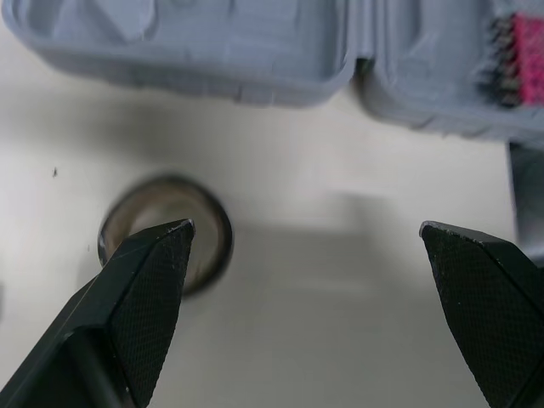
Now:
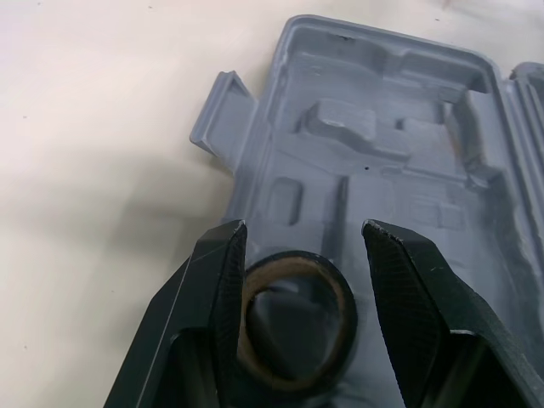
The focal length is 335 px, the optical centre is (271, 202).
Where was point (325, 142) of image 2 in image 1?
out of view
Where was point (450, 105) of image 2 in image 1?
out of view
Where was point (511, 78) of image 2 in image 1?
out of view
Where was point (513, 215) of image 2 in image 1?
out of view
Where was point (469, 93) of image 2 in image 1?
out of view
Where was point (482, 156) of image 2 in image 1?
out of view
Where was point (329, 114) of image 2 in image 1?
out of view
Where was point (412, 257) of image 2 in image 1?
on the gripper
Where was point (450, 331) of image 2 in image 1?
on the gripper
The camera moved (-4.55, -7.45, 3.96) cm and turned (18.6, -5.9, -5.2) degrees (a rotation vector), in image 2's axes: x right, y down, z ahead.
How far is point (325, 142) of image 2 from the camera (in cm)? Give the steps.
In image 1: out of view, so can't triangulate
Depth ≈ 15.3 cm
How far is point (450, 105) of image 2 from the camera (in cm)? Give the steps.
In image 1: out of view, so can't triangulate
Depth ≈ 17.6 cm
